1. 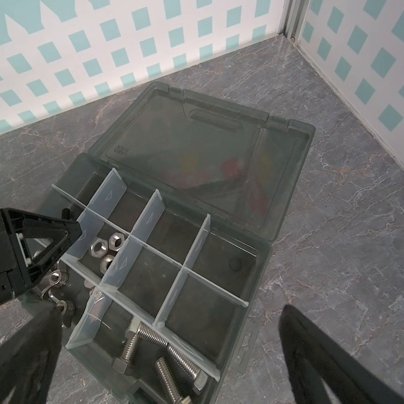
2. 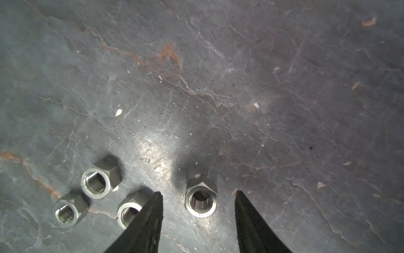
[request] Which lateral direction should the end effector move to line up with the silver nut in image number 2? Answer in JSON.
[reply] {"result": "left"}
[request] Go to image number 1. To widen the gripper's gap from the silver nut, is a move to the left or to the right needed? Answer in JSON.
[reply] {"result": "right"}
